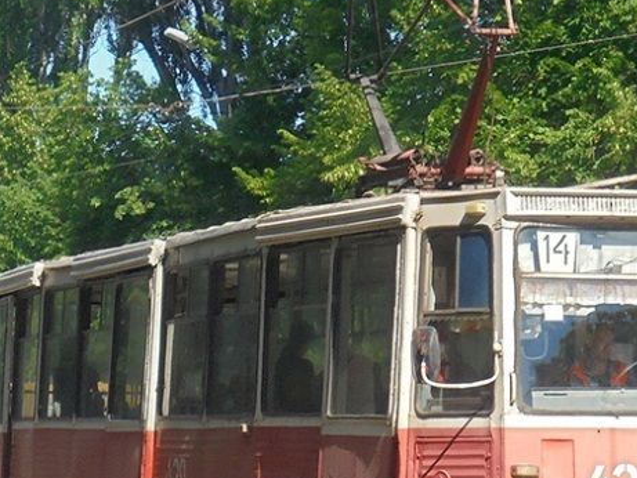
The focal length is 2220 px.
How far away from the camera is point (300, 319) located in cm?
1383

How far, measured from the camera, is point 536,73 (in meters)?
34.2

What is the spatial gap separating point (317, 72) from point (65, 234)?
11.4 meters

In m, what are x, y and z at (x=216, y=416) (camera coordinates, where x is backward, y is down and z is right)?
(-14.80, 1.18, -0.68)

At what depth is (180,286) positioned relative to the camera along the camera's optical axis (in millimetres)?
15791

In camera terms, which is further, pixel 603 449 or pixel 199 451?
pixel 199 451

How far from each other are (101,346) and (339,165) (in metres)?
17.7

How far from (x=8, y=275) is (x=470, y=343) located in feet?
26.1

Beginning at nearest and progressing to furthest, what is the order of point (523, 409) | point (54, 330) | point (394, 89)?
point (523, 409), point (54, 330), point (394, 89)

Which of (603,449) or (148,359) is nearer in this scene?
(603,449)

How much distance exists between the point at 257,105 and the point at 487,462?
1222 inches

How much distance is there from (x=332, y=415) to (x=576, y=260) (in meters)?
1.88

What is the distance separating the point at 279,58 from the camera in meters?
42.7

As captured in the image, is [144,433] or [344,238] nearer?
[344,238]

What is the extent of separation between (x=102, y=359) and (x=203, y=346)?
2.02 m

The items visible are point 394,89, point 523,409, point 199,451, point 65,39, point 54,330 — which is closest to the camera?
point 523,409

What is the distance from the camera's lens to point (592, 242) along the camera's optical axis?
1233 centimetres

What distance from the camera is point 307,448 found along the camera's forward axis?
13450mm

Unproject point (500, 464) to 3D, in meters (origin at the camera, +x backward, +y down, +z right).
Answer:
(-11.96, 1.22, 0.99)

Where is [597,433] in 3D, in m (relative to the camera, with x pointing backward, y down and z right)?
(-12.05, 1.06, 1.52)

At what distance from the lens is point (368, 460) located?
1267cm

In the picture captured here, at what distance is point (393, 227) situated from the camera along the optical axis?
1267 cm

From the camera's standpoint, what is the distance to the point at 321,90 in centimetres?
3578
